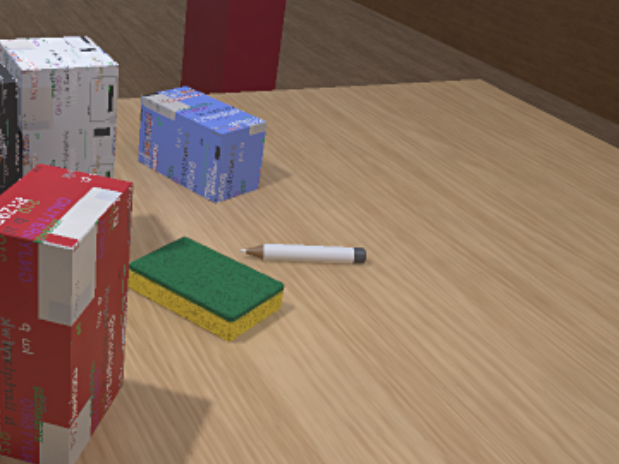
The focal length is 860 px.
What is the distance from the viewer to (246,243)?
2.707 feet

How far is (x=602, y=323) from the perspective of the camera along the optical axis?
787mm

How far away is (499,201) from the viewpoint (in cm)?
99.4

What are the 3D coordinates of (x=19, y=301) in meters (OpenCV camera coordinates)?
(-0.164, 0.040, 0.476)

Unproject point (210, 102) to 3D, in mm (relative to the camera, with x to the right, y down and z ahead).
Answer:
(-109, -141, 931)

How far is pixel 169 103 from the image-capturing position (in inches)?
35.79

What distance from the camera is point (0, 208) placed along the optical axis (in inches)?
18.95

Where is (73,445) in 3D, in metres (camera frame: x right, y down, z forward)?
(-0.147, 0.133, 0.525)

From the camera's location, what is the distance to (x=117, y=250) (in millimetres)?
533

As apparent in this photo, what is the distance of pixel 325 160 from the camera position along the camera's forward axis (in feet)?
3.392

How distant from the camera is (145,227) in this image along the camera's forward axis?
824 mm

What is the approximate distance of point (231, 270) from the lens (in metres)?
0.726
